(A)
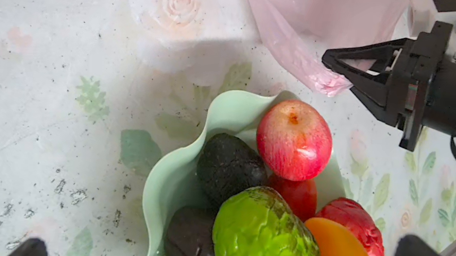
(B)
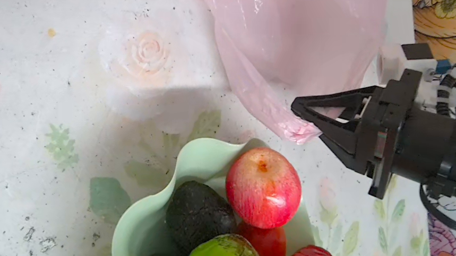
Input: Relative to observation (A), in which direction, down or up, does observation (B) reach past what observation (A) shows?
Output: up
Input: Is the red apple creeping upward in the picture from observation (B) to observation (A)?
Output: yes
